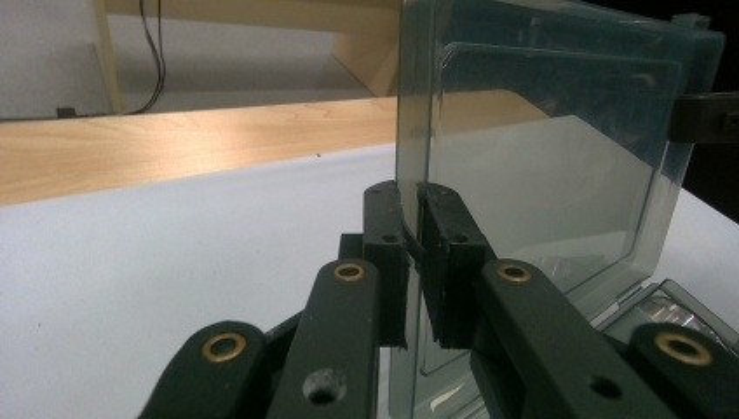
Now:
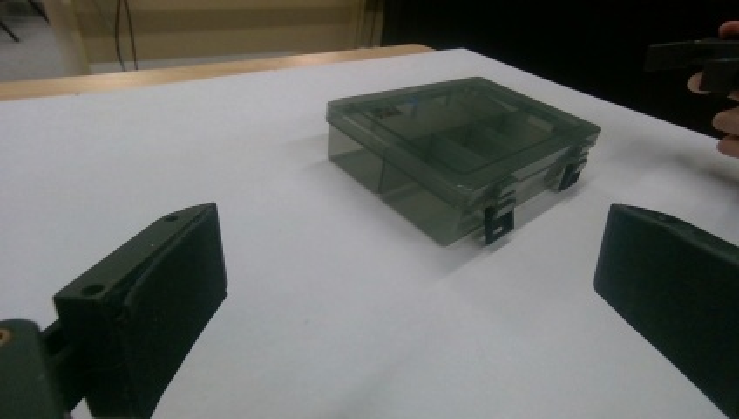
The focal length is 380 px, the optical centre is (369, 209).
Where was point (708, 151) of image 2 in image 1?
out of view
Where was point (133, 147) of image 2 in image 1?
out of view
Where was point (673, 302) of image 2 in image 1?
on the gripper
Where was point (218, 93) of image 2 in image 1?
[212, 224]
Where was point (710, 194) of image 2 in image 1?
out of view
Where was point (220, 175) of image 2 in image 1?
out of view
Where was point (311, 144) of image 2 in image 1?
out of view
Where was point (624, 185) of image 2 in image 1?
out of view
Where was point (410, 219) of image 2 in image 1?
out of view
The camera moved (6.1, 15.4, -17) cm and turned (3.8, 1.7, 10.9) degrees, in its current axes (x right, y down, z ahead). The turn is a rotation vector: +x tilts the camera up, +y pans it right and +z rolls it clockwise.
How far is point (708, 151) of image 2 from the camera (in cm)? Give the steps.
In image 1: out of view, so can't triangulate
Depth by eye: about 44.8 cm
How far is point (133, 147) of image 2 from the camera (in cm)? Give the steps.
In image 1: out of view, so can't triangulate
Depth by eye: about 27.7 cm
